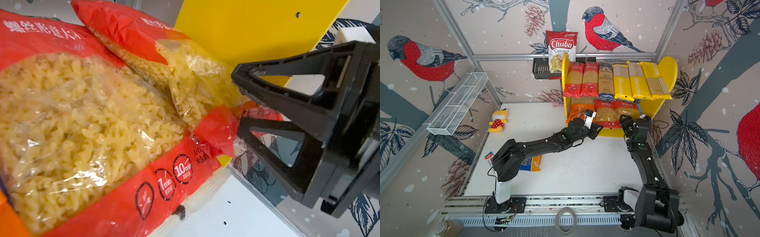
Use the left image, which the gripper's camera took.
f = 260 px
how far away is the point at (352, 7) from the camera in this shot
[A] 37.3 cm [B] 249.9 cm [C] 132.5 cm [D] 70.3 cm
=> [A] 37.3 cm
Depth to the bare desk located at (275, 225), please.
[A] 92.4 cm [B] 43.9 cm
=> [B] 43.9 cm
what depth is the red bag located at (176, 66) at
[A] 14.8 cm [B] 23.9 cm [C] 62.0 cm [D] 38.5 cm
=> [B] 23.9 cm
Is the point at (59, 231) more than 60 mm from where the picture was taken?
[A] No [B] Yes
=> [B] Yes
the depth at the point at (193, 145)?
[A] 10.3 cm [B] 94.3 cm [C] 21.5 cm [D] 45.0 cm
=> [C] 21.5 cm
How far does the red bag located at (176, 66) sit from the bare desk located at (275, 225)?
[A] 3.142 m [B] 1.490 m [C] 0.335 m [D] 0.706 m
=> [C] 0.335 m
